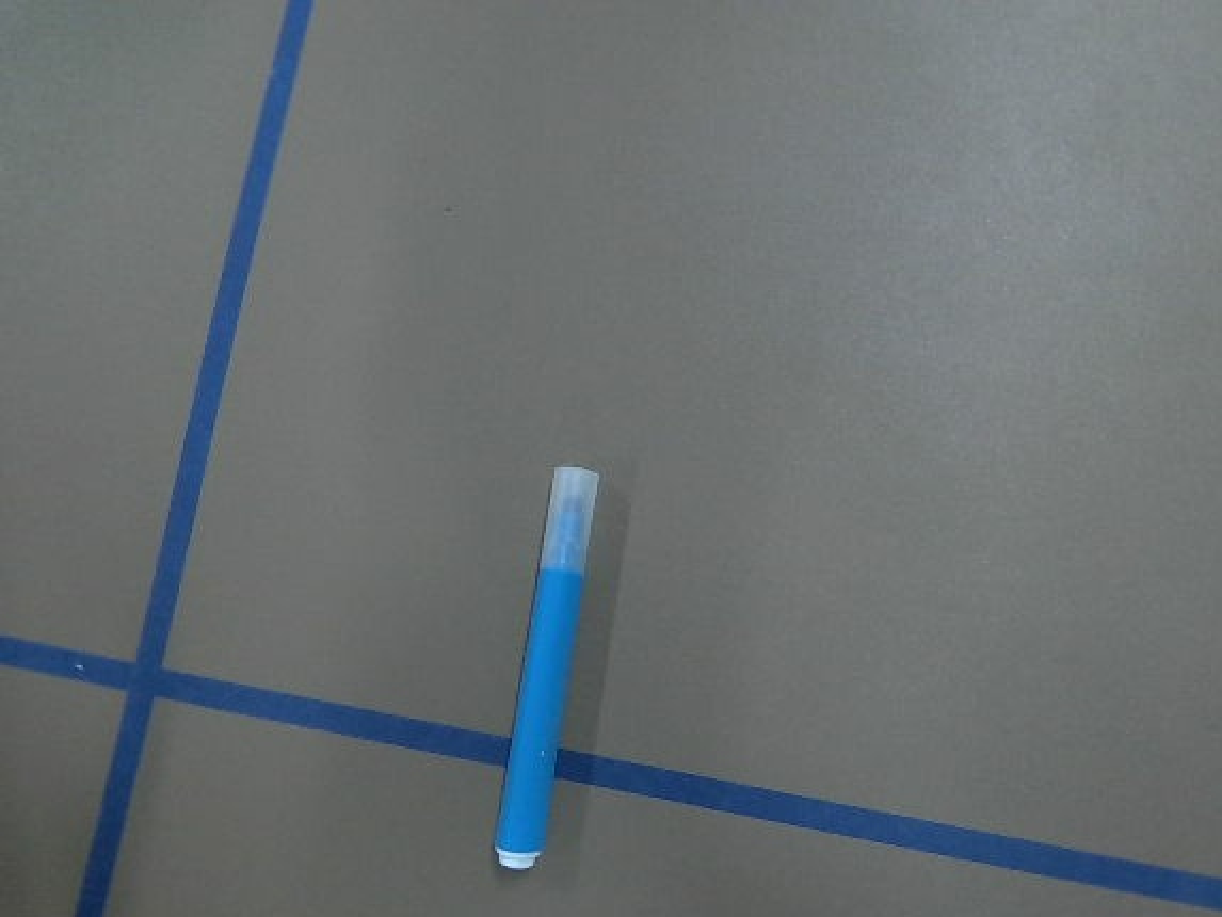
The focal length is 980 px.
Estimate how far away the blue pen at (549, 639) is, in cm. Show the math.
Actual size ≈ 13.3 cm
Opposite edges: (516, 869), (575, 468)
Apparent size = √((575 - 516)² + (869 - 468)²) = 405 px
Depth = focal length × actual size / apparent size = 980 × 13.3 / 405 = 32.2 cm
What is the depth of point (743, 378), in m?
0.347
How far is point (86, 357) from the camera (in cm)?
36.5
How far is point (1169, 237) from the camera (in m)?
0.343
